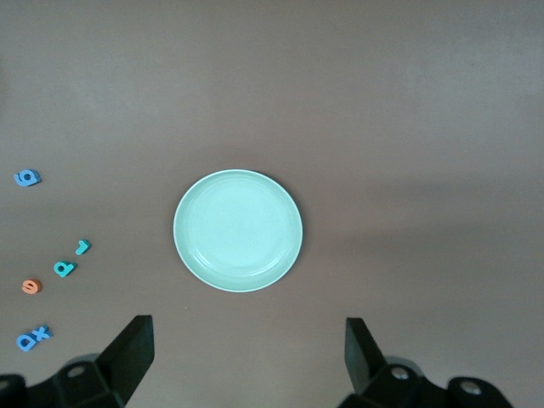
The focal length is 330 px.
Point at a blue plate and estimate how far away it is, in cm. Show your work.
Location: (236, 220)
Opposite edges: (193, 186), (282, 275)
Size in the image = √((282 − 193)² + (275 − 186)²) = 126 px
Actual size ≈ 19.8 cm
Depth = focal length × actual size ÷ size in the image = 330 × 19.8 ÷ 126 = 51.9 cm
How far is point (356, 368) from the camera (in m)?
0.128
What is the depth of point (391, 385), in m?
0.099
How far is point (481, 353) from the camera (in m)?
0.572
